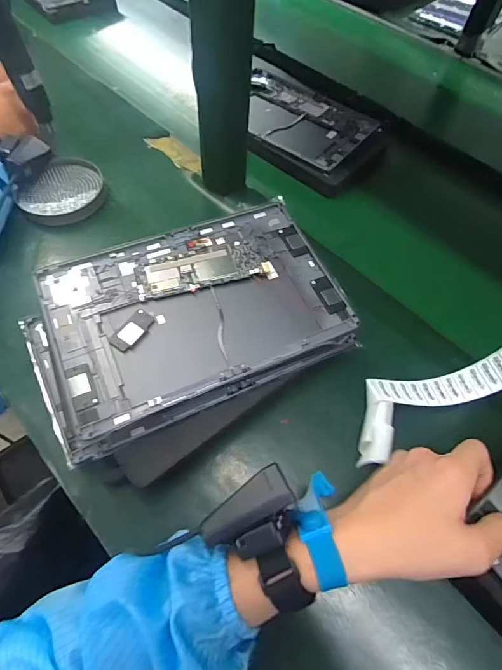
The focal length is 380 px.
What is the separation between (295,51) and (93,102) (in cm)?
73.1

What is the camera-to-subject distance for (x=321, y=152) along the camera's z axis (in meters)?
0.575

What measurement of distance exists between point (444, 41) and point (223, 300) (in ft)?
2.857

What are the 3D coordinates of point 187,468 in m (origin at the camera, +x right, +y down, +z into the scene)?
(-0.060, 0.126, 0.359)

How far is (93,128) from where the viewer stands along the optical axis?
1.997ft

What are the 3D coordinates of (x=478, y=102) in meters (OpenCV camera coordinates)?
(0.488, -0.499, 0.817)

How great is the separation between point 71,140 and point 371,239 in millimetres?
480

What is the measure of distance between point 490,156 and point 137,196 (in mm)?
807

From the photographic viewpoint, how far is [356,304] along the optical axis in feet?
1.445

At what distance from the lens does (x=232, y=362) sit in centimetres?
32.9

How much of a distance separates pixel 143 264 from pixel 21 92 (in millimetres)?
288

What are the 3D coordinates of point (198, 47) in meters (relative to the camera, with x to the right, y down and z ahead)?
(-0.054, -0.298, 0.394)

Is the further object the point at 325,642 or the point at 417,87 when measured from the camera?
the point at 417,87

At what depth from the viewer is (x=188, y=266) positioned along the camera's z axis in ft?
1.196

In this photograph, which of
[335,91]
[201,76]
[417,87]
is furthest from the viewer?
[417,87]

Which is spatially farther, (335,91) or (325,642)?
(335,91)

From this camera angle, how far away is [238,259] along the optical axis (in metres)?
0.374

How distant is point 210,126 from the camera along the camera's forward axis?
457 mm

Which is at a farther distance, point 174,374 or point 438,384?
point 438,384

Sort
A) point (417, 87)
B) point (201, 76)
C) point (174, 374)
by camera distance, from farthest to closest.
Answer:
point (417, 87) > point (201, 76) > point (174, 374)

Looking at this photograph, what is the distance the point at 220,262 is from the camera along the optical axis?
14.55 inches

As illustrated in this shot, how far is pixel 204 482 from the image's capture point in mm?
353

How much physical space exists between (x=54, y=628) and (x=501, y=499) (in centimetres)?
33.1
